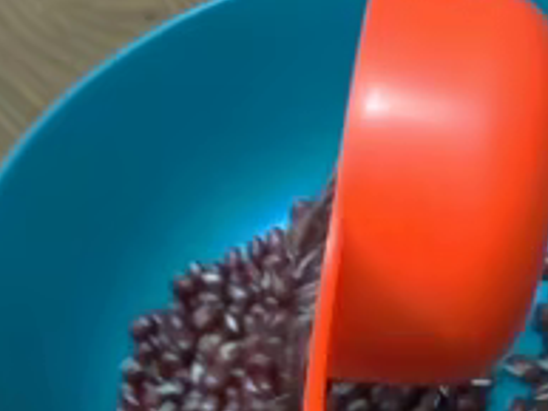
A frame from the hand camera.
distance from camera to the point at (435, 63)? Around 0.122m
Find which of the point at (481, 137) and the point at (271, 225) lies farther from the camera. The point at (271, 225)
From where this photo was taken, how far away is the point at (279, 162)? Around 0.263m
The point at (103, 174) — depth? Around 0.239m
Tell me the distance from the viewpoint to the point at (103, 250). Around 0.240m
